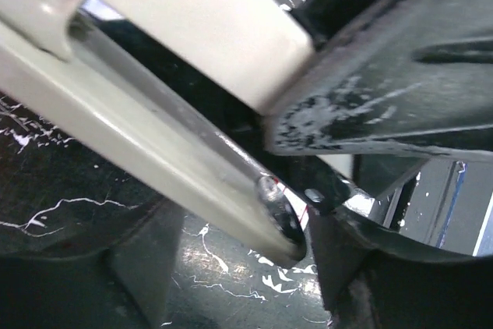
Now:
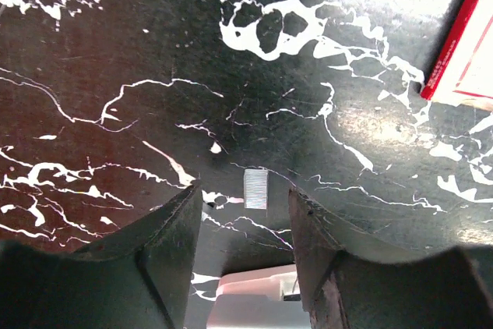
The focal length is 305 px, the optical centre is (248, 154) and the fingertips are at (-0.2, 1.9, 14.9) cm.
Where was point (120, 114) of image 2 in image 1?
[48, 221]
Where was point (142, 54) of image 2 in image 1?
[86, 181]
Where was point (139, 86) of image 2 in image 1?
[76, 202]
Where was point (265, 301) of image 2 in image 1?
out of view
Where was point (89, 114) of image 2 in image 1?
[16, 219]
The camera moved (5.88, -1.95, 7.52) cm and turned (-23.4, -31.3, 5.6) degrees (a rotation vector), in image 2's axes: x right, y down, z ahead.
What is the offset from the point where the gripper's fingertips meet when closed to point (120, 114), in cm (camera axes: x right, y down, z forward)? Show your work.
Match in image 1: (48, 221)
Lens distortion: small
Without the rotation = (48, 221) rotated by (23.4, 31.3, -5.6) degrees = (240, 100)
Parallax in x = 240 - 120 = 120 px
Pixels from centre = 240 - 248 = -8 px
Depth = (focal length × move right - pixels from centre × move ahead) / parallax = (305 × 5.88 - (-8) × 7.52) / 120 = (1793.4 - (-60.16)) / 120 = 1853.56 / 120 = 15.4 cm
Right of the camera = (x - centre x) × depth / focal length = (120 - 248) × 15.4 / 305 = -6.5 cm
Down from the camera = (y - centre y) × depth / focal length = (114 - 154) × 15.4 / 305 = -2.0 cm
From the fingertips = (right, down, depth) - fingertips = (-6.5, -2.0, 15.4) - (-0.2, 1.9, 14.9) = (-6.3, -3.9, 0.5) cm
Would closing now pinch that exact spot? no
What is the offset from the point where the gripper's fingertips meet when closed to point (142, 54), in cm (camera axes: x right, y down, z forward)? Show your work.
Match in image 1: (86, 181)
Lens distortion: small
Without the rotation = (86, 181) rotated by (23.4, 31.3, -5.6) degrees = (262, 61)
Parallax in x = 262 - 142 = 120 px
Pixels from centre = 262 - 248 = 14 px
Depth = (focal length × move right - pixels from centre × move ahead) / parallax = (305 × 5.88 - 14 × 7.52) / 120 = (1793.4 - 105.28) / 120 = 1688.12 / 120 = 14.1 cm
Right of the camera = (x - centre x) × depth / focal length = (142 - 248) × 14.1 / 305 = -4.9 cm
Down from the camera = (y - centre y) × depth / focal length = (54 - 154) × 14.1 / 305 = -4.6 cm
From the fingertips = (right, down, depth) - fingertips = (-4.9, -4.6, 14.1) - (-0.2, 1.9, 14.9) = (-4.7, -6.5, -0.8) cm
Would closing now pinch that exact spot? no
